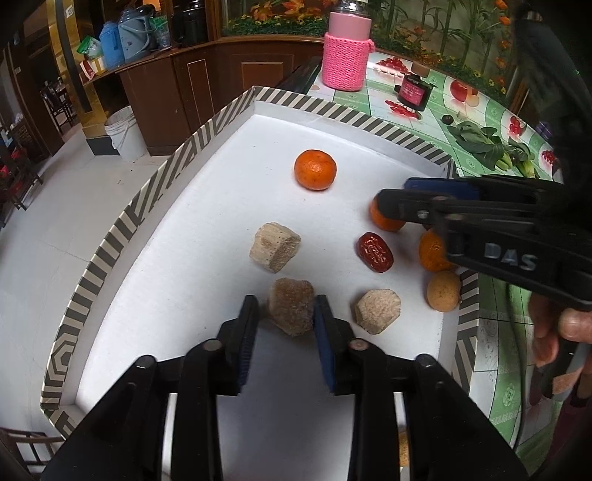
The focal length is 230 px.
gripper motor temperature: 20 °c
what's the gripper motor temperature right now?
the gripper motor is at 20 °c.
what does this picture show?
a black gripper is reaching into a white tray with a striped rim that holds some orange fruit, a wrinkled red date and a few rough tan lumps, next to a green and white tablecloth.
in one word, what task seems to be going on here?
grasping
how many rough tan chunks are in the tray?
three chunks
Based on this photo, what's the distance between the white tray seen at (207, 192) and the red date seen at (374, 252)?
127 mm
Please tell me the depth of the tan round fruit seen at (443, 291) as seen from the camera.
120 mm
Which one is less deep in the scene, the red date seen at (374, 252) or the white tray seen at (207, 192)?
the red date
